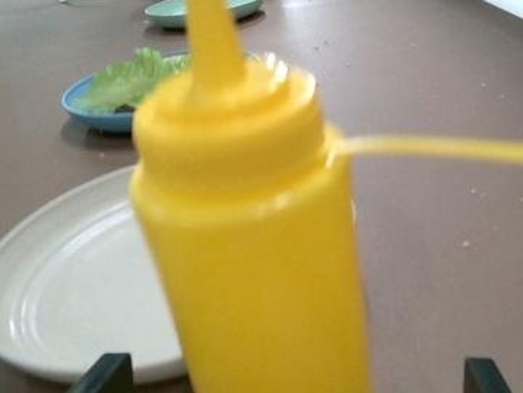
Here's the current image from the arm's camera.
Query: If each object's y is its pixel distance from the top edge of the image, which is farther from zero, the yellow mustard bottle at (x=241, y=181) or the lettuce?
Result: the yellow mustard bottle
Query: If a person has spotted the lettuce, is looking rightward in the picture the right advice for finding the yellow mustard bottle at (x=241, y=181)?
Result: yes
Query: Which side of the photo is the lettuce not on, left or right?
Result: right
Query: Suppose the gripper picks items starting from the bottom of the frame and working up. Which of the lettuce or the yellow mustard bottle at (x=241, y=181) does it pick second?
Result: the lettuce
